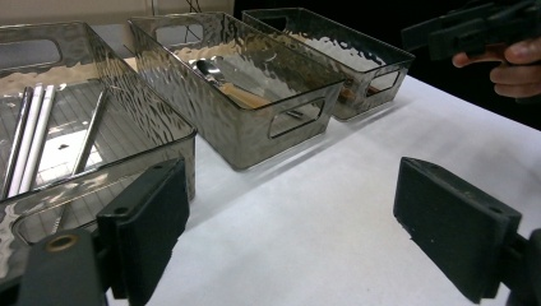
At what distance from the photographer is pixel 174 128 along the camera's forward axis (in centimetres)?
23.7

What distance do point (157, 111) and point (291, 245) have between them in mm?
168

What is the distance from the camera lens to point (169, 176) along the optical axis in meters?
0.079

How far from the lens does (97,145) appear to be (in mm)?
283

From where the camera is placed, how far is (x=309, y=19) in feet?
1.817

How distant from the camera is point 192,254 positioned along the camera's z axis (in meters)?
0.214

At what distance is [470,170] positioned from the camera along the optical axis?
35.4 cm

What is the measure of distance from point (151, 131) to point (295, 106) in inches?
5.95

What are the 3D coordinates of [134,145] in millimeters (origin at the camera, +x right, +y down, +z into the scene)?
(-143, -8, 291)

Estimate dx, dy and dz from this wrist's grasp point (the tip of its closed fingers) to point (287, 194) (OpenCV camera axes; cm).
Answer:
(0.8, 3.4, 16.3)

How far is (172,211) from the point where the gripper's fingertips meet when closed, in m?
0.051

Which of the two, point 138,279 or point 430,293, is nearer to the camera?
point 138,279

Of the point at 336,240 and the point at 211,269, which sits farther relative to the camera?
the point at 336,240

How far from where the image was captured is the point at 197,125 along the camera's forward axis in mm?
318

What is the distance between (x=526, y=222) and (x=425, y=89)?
0.988 feet

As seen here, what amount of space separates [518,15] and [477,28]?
1.09 inches

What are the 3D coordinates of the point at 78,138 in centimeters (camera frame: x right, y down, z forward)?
(-20.1, -1.6, 28.7)

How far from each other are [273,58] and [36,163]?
30.4 cm

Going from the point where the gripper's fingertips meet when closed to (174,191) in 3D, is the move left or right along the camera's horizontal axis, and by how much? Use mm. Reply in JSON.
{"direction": "left", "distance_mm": 38}

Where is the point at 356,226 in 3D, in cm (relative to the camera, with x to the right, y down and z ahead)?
(8.1, 6.8, 25.9)

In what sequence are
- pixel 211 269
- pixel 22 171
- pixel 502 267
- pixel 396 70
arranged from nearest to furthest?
pixel 502 267, pixel 211 269, pixel 22 171, pixel 396 70

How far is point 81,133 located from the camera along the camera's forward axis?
0.962ft

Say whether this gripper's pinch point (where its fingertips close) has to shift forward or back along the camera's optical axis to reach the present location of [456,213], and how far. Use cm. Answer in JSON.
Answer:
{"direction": "back", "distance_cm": 4.3}

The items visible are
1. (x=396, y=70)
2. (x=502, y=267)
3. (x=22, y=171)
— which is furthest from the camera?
(x=396, y=70)

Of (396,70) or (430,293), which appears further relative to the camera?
(396,70)

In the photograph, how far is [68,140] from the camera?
28.1 centimetres

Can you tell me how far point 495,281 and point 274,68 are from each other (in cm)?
38.1
